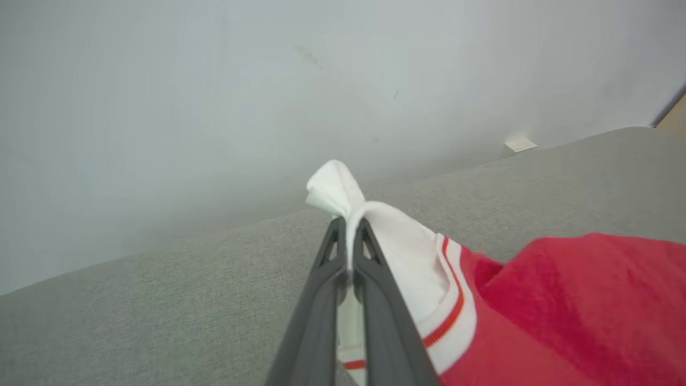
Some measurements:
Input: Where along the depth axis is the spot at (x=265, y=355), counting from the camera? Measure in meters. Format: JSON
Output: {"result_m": 0.171}
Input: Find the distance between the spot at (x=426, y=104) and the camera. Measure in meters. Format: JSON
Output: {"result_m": 0.494}
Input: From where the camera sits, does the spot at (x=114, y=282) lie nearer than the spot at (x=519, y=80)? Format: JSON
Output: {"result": true}
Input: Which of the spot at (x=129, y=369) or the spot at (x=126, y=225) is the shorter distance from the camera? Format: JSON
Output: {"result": "spot at (x=129, y=369)"}
